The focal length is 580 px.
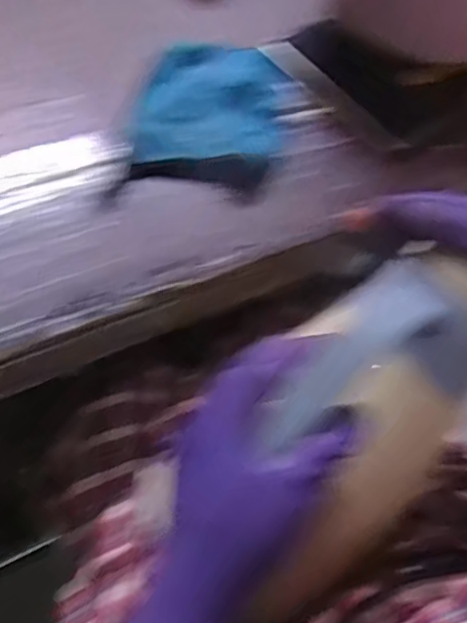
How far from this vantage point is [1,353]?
38.8cm

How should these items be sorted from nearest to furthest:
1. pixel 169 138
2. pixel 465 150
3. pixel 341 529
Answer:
pixel 341 529, pixel 169 138, pixel 465 150

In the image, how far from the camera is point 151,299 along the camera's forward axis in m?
0.424

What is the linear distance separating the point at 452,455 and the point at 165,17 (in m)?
0.528

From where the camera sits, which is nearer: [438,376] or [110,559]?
[438,376]

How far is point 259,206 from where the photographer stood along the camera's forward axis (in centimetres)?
46.8

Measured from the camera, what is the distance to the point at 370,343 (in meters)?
0.318

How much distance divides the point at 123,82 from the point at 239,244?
0.625 feet

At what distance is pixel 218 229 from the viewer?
0.457 m

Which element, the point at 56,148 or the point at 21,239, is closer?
the point at 21,239

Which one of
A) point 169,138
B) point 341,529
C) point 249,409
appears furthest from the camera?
point 169,138

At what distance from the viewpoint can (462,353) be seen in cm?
33.2

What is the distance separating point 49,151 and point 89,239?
3.64 inches

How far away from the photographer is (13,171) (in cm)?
45.9

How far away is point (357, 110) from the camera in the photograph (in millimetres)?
522

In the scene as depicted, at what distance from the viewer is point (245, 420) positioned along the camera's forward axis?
30.2cm

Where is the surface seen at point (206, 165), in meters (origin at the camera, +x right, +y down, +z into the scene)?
(-0.022, -0.118, 0.475)

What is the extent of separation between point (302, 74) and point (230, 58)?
0.068 m

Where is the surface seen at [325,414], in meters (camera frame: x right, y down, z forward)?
(0.046, 0.052, 0.291)

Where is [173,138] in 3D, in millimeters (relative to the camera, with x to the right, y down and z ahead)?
(-50, -142, 484)

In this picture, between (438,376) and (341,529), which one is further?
(341,529)

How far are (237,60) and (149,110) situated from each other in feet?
0.353

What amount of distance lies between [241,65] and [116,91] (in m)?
0.119
